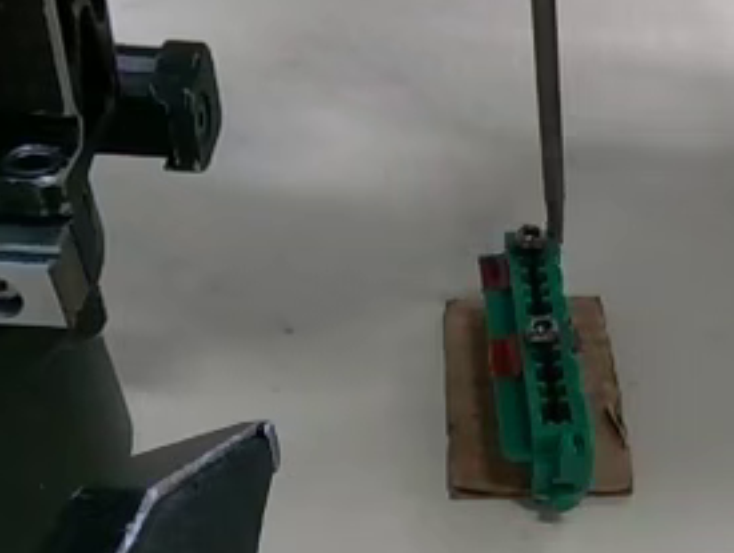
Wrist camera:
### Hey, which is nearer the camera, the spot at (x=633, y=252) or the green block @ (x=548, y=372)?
green block @ (x=548, y=372)

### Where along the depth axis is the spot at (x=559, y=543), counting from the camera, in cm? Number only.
14.6

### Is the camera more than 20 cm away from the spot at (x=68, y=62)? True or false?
false

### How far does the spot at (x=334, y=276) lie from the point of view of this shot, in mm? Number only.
188

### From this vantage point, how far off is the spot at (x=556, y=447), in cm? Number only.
14.3

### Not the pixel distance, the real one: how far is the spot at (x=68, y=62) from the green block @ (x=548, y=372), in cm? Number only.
7.9

